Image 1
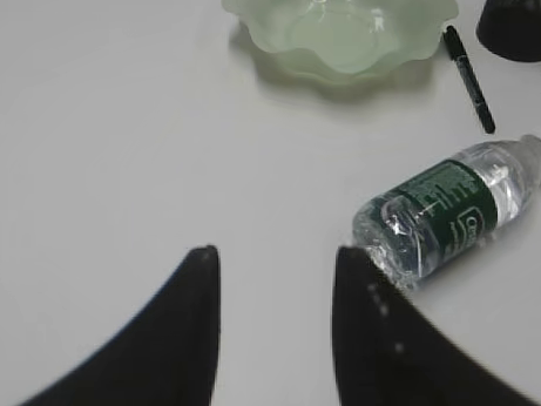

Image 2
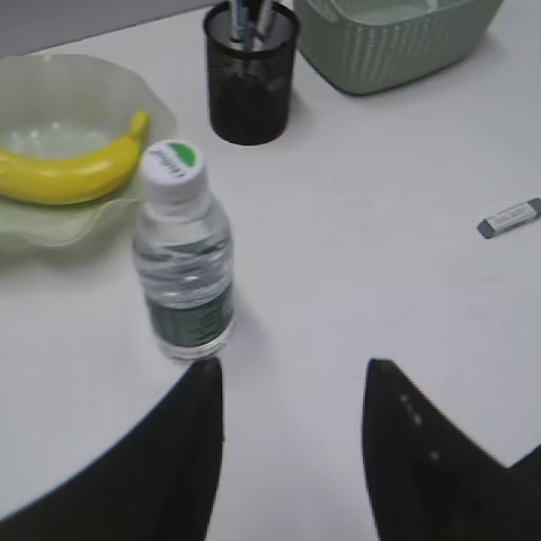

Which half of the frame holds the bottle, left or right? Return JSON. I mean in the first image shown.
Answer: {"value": "right"}
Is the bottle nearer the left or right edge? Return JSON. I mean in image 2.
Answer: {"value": "left"}
